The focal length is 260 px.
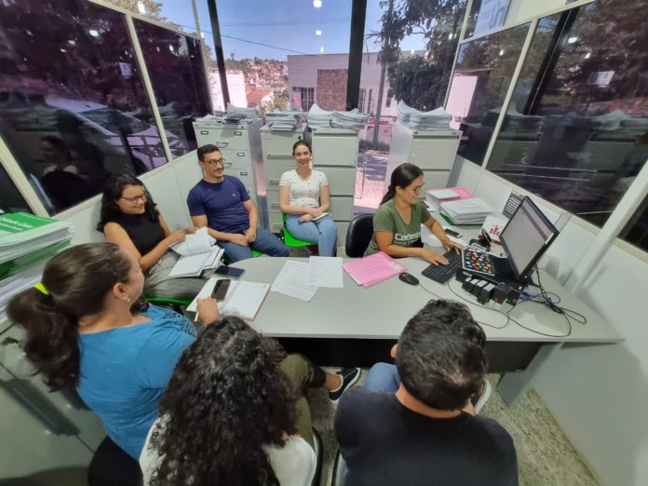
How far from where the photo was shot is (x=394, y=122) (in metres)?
3.03

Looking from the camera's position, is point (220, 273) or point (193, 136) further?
point (193, 136)

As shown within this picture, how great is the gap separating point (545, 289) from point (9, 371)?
2491 mm

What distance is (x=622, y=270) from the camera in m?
1.21

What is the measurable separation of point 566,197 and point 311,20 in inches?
109

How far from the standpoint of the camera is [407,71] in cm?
282

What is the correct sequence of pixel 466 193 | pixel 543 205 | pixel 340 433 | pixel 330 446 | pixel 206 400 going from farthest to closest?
pixel 466 193, pixel 543 205, pixel 330 446, pixel 340 433, pixel 206 400

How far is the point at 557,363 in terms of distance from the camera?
1.52 metres

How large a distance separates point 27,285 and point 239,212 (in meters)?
1.44

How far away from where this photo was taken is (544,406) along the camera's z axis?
62.2 inches

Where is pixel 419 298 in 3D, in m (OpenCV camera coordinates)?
(0.49, 0.28, 1.30)

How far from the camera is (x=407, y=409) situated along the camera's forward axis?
0.69 metres

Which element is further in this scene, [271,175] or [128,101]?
[271,175]

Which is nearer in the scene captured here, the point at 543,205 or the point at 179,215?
the point at 543,205

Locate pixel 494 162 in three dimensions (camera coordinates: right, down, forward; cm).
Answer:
(149, -70, 224)

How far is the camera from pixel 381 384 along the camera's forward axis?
46.0 inches

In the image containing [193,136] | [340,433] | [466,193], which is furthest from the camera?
[193,136]

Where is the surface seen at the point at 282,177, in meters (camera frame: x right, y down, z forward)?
(-0.41, -0.65, 2.52)

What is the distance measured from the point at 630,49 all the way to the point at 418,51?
1.84m

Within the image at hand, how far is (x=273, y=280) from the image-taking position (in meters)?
1.41

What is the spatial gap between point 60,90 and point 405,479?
7.67ft

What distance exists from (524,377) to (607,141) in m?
1.40

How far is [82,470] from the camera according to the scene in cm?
122
